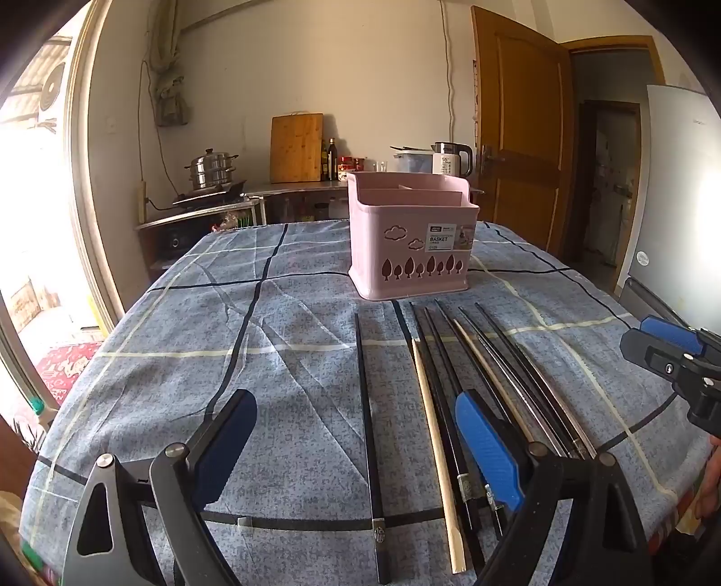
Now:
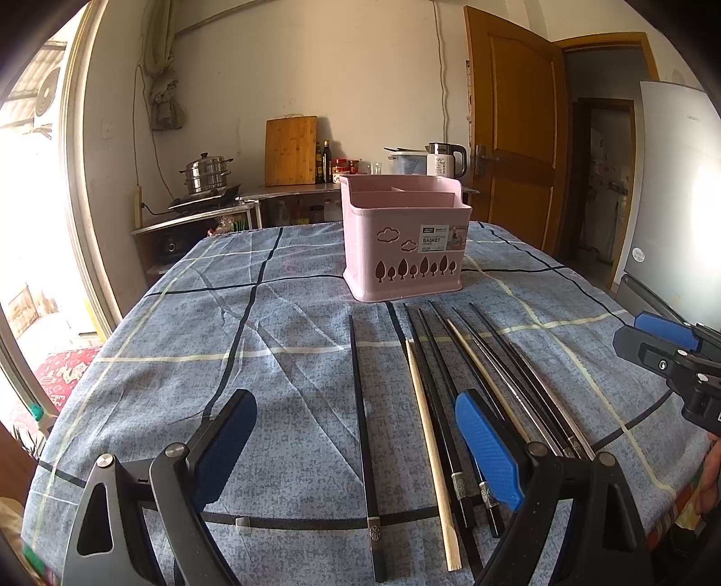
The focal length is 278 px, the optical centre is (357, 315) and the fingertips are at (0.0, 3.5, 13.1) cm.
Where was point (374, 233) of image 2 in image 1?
[381, 230]
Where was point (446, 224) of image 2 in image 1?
[453, 223]
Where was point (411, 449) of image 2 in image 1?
[417, 450]
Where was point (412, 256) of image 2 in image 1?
[419, 254]
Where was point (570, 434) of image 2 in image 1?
[575, 437]
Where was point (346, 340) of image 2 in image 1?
[352, 338]
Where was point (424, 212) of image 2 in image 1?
[432, 211]
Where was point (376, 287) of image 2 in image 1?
[383, 285]
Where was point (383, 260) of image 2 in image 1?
[389, 258]
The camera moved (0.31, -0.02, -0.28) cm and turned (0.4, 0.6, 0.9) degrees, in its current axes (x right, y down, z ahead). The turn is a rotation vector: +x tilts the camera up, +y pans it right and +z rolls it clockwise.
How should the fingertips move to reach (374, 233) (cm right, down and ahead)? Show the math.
In image 1: (381, 230)
Lens distortion: small
With the camera's turn undone = (381, 230) rotated by (-0.4, -0.6, -0.9) degrees = (377, 232)
Shift in x = 377 - 374 = 3 px, too small to triangulate
Depth ~ 28.4 cm
Right of the camera ~ 1.8 cm
Down from the camera ~ -8.7 cm
Offset = (right, down, depth) - fingertips = (1.8, -8.7, 28.4) - (0.0, 3.5, 13.1) = (1.8, -12.2, 15.3) cm
If I closed now, would that point be between the fingertips? no
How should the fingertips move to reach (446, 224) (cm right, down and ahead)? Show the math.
In image 1: (453, 223)
Lens distortion: small
With the camera's turn undone = (453, 223) rotated by (-0.4, -0.6, -0.9) degrees = (448, 224)
Shift in x = 448 - 446 = 2 px, too small to triangulate
Depth ~ 29.7 cm
Right of the camera ~ 10.3 cm
Down from the camera ~ -10.5 cm
Offset = (right, down, depth) - fingertips = (10.3, -10.5, 29.7) - (0.0, 3.5, 13.1) = (10.3, -14.0, 16.6) cm
If I closed now, would that point be between the fingertips? no
